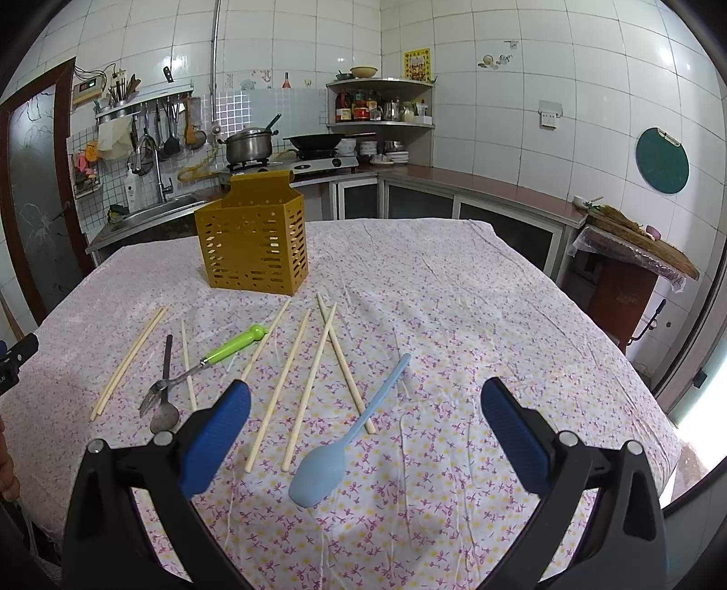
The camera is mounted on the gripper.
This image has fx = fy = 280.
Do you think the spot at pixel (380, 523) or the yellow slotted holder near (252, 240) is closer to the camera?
spot at pixel (380, 523)

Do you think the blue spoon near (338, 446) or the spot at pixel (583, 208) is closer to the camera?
blue spoon near (338, 446)

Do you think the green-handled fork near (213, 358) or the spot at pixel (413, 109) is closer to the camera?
green-handled fork near (213, 358)

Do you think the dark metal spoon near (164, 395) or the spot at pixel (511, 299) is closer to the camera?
dark metal spoon near (164, 395)

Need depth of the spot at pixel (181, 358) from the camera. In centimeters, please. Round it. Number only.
27

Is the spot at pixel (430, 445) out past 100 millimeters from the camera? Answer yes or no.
yes

